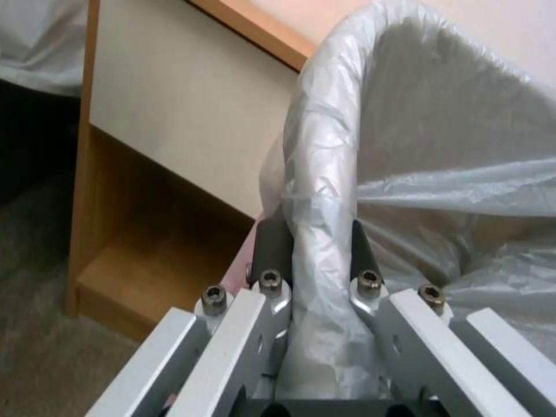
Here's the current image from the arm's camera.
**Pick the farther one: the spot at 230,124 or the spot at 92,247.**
the spot at 92,247

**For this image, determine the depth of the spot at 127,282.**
around 48.8 cm

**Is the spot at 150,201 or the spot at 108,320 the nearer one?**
the spot at 108,320

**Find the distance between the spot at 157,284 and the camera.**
around 51.0 cm

